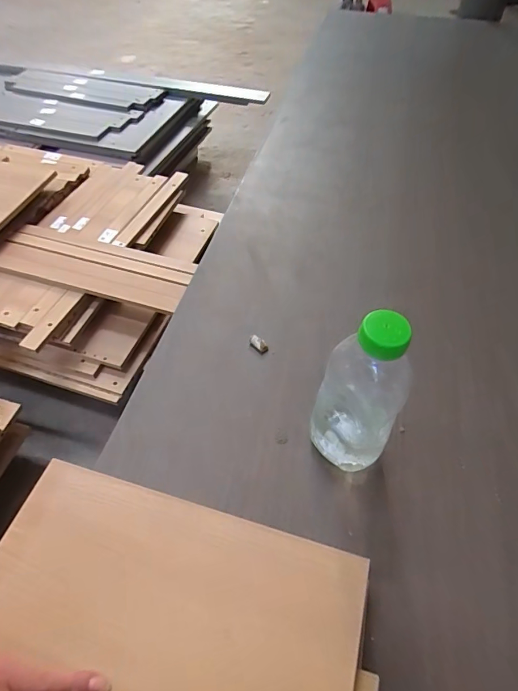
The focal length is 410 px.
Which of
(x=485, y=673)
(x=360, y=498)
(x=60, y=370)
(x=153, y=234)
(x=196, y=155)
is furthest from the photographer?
(x=196, y=155)

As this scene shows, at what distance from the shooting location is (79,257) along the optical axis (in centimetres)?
121.9

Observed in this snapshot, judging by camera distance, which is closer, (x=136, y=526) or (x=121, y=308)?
(x=136, y=526)

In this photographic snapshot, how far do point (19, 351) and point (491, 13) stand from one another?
7.062 feet

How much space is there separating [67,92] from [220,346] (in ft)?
6.24

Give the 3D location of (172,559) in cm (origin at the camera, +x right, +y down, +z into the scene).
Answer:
(-7.9, 19.6, 37.7)

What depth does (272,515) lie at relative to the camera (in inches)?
17.95

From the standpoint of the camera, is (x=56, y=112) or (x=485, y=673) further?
(x=56, y=112)

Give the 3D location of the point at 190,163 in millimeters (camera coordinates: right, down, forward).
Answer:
(-346, -924, 2088)

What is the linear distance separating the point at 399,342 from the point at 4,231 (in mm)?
1282

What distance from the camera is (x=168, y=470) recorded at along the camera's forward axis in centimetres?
49.1

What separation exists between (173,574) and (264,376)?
26.9 cm

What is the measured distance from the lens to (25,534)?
0.39 m

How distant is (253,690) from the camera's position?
324 millimetres

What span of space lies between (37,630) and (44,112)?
6.332ft

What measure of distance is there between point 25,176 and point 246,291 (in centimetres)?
110.8

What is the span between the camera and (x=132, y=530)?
392 millimetres

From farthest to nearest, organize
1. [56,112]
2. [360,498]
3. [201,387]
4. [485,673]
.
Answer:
[56,112] > [201,387] > [360,498] > [485,673]

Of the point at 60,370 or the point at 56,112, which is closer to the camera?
the point at 60,370

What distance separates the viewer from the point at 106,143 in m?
1.61

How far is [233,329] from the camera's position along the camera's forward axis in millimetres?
609

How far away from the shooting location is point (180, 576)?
0.37 meters

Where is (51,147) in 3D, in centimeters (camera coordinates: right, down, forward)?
(-82.2, -78.4, 163.5)
